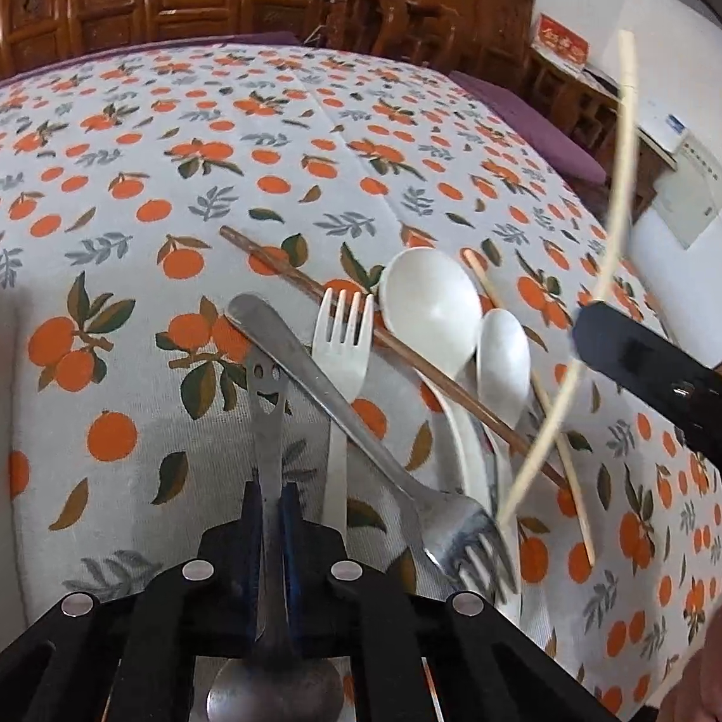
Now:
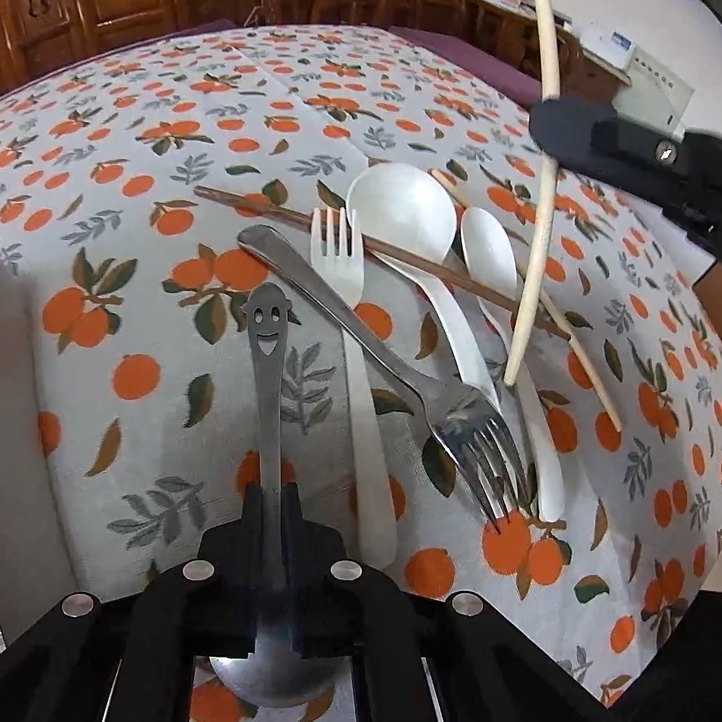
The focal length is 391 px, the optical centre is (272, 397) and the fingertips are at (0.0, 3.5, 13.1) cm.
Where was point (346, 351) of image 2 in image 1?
[330, 454]
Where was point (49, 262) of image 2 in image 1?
[47, 279]
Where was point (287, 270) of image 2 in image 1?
[280, 355]
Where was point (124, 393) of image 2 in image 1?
[97, 453]
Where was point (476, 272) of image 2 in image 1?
[485, 384]
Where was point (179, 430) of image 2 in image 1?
[146, 505]
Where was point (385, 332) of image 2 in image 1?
[379, 436]
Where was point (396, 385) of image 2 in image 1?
[378, 495]
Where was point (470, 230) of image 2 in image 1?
[490, 337]
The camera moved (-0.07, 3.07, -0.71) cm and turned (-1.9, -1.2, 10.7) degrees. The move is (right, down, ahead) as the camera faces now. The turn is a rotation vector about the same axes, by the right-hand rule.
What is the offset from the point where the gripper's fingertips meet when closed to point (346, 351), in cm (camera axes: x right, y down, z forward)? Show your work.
In image 1: (330, 454)
Lens distortion: small
Corrected for the turn = (330, 454) rotated by (1.9, 1.2, -10.7) degrees = (346, 429)
Disparity in y = 429 − 351 = 78 px
Pixels from centre = 429 − 397 = 32 px
Depth = (focal length × move down − pixels from centre × move ahead) / disparity = (391 × 3.07 − 32 × (-0.71)) / 78 = (1200.37 − (-22.72)) / 78 = 1223.09 / 78 = 15.7 cm
Right of the camera = (x − centre x) × depth / focal length = (346 − 272) × 15.7 / 391 = 3.0 cm
Down from the camera = (y − centre y) × depth / focal length = (351 − 397) × 15.7 / 391 = -1.8 cm
From the fingertips = (right, down, depth) − fingertips = (3.0, -1.8, 15.7) − (0.0, 3.5, 13.1) = (3.0, -5.3, 2.6) cm
Between the fingers? no
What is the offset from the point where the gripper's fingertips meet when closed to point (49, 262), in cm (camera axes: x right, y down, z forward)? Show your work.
In image 1: (47, 279)
Lens distortion: too large to triangulate
Depth ≈ 18.4 cm
Right of the camera ≈ -12.5 cm
Down from the camera ≈ -7.6 cm
From the fingertips = (right, down, depth) − fingertips = (-12.5, -7.6, 18.4) − (0.0, 3.5, 13.1) = (-12.5, -11.1, 5.3) cm
Between the fingers? no
